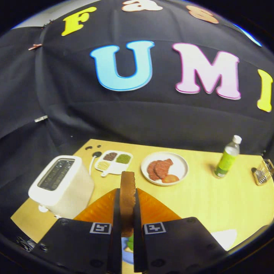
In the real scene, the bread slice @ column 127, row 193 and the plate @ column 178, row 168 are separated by 47.1 centimeters, point to point.
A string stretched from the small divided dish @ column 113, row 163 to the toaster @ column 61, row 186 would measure 31.2 centimeters.
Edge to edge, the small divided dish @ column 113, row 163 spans 17.5 centimeters.
